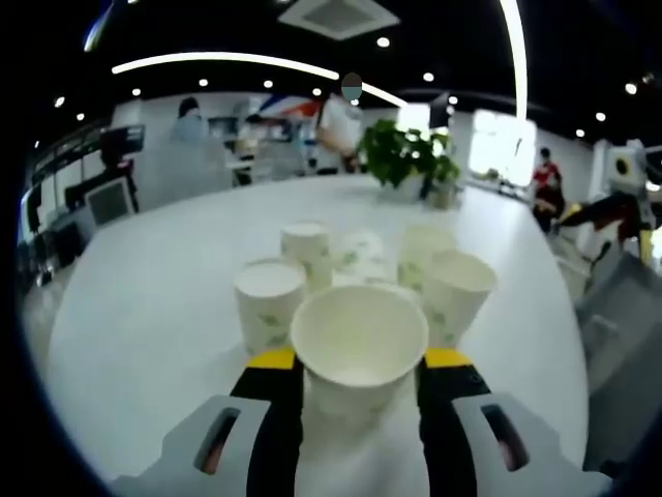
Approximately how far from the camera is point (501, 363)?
17.1 cm

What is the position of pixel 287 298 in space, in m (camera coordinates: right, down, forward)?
(-0.042, 0.029, 0.138)

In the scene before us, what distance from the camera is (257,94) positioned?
148.83 inches

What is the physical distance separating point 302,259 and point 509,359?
0.255m

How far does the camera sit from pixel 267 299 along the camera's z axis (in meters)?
0.130

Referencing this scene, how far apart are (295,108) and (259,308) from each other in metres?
5.872

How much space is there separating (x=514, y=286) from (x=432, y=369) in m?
0.341

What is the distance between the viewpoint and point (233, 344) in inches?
7.19

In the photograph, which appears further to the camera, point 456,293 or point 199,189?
point 199,189

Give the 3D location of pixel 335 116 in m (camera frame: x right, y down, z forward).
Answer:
(-0.108, -0.922, 1.271)

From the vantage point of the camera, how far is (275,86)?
395.6cm

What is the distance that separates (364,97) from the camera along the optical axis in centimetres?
481.8

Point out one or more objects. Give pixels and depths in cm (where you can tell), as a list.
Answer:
- white round table [134, 311]
- potted green plant [414, 156]: 65.2 cm

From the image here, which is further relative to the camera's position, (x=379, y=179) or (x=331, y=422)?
(x=379, y=179)

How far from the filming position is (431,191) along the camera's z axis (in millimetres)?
742

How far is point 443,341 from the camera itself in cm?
18.4

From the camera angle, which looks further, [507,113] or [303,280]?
[507,113]

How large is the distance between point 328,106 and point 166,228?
1.293 m
